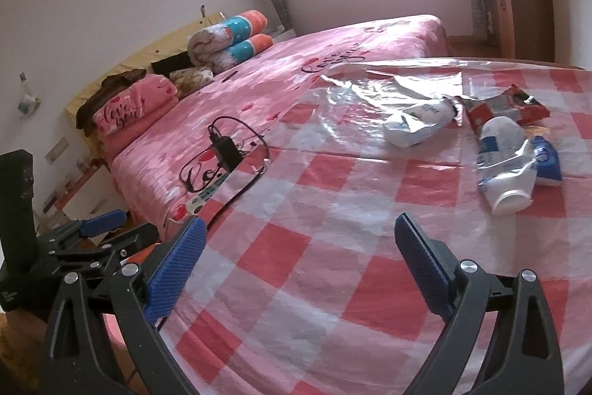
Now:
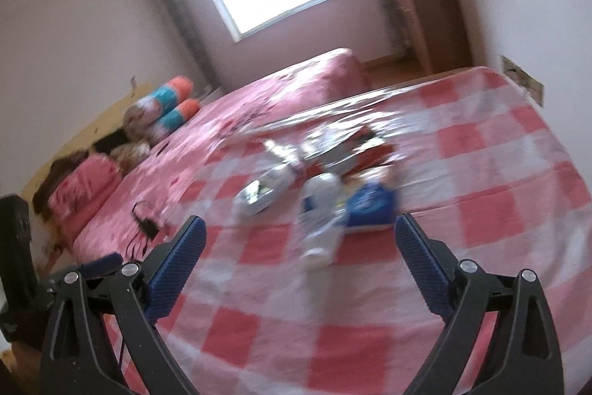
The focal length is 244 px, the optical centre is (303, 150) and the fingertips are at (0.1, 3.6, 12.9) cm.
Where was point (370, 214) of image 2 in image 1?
[546, 168]
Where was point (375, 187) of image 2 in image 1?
[546, 144]
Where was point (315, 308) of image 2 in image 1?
[506, 258]
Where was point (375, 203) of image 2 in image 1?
[549, 158]
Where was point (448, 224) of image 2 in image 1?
out of view
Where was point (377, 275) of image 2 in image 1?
[554, 228]
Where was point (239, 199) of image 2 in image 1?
[379, 127]
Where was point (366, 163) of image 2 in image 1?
[527, 120]
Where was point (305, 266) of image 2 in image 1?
[495, 210]
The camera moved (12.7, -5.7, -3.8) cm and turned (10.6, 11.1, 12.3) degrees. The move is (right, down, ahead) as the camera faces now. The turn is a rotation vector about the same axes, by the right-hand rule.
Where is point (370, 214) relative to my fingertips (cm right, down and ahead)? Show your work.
Match in image 1: (546, 168)
Lens distortion: too large to triangulate
Depth by eye: about 20.6 cm
Right of the camera: about 6.0 cm
Down from the camera: about 5.7 cm
Offset = (right, down, depth) - fingertips = (6.0, 5.7, 20.6) - (0.1, 3.6, 12.9) = (5.9, 2.1, 7.7) cm
Between the fingers? no
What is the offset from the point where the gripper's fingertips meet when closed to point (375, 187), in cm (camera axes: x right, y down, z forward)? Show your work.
Match in image 1: (546, 144)
Lens distortion: too large to triangulate
Depth by eye: about 22.6 cm
Right of the camera: about 7.0 cm
Down from the camera: about 3.6 cm
Offset = (right, down, depth) - fingertips = (7.0, 3.6, 22.6) - (0.1, 3.6, 12.9) = (6.9, 0.0, 9.7) cm
Between the fingers? no
